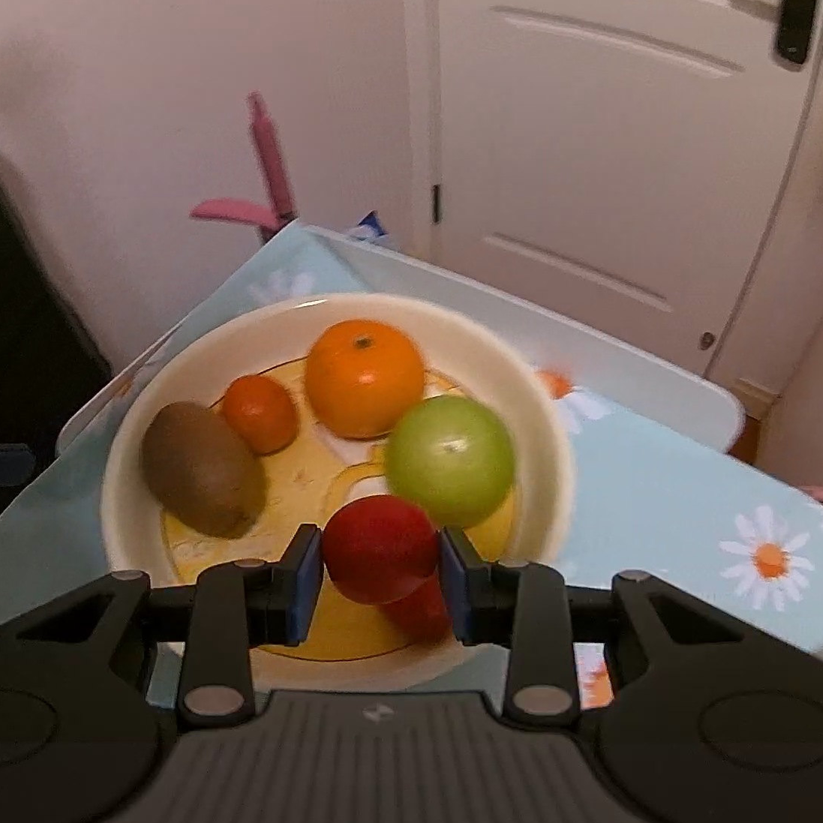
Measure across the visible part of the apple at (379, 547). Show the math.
Actual size ≈ 2.7 cm
Opposite edges: (363, 497), (397, 600)
Size in pixels = √((397 − 363)² + (600 − 497)²) = 108 px
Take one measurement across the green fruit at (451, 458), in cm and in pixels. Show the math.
Actual size ≈ 5.0 cm
Opposite edges: (399, 422), (505, 496)
Size in pixels = √((505 − 399)² + (496 − 422)²) = 129 px
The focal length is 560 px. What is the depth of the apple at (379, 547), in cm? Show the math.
Distance from the camera = focal length × actual size ÷ size in pixels = 560 × 2.7 ÷ 108 = 14.0 cm
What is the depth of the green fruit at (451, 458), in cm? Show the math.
Distance from the camera = focal length × actual size ÷ size in pixels = 560 × 5.0 ÷ 129 = 21.7 cm
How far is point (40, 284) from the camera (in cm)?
45.2
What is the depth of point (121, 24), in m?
0.53
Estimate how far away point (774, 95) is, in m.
0.66
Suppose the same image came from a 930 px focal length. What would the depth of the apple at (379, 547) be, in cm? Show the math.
Distance from the camera = focal length × actual size ÷ size in pixels = 930 × 2.7 ÷ 108 = 23.2 cm
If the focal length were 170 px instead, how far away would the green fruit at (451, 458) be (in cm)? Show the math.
Distance from the camera = focal length × actual size ÷ size in pixels = 170 × 5.0 ÷ 129 = 6.6 cm
